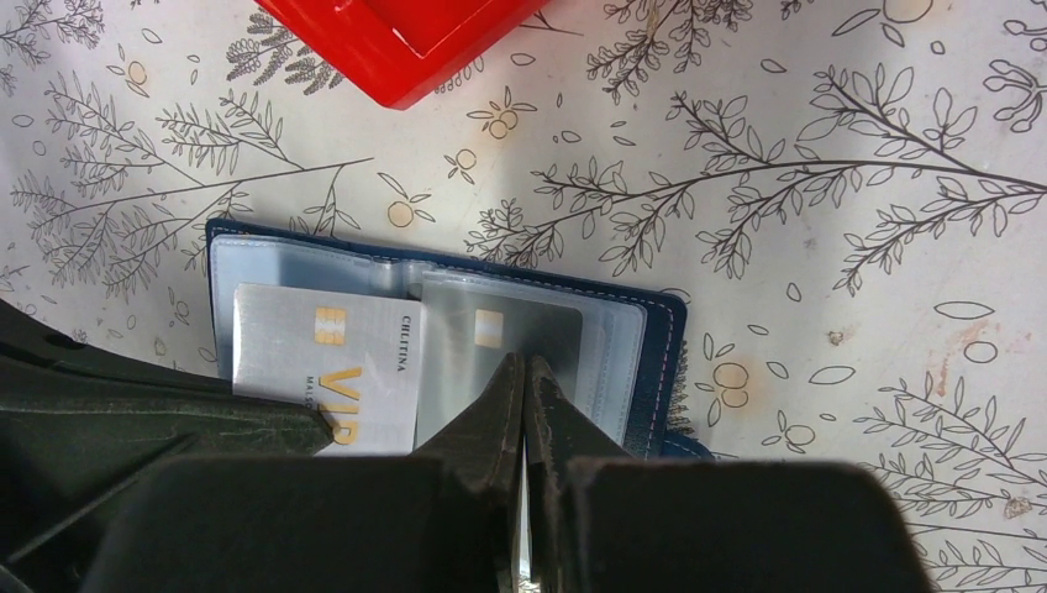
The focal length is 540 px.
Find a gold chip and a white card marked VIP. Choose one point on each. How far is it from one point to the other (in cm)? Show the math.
Gold chip: pixel (494, 324), depth ≈ 15.7 cm
White card marked VIP: pixel (315, 358), depth ≈ 15.8 cm
Offset in the image plane ≈ 5.4 cm
Depth offset = 15.8 - 15.7 = 0.1 cm
Total distance = √(offset in the image plane² + depth offset²) = √(5.4² + 0.1²) = 5.4 cm
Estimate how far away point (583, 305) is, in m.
0.150
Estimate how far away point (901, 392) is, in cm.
13.3
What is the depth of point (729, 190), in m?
0.133
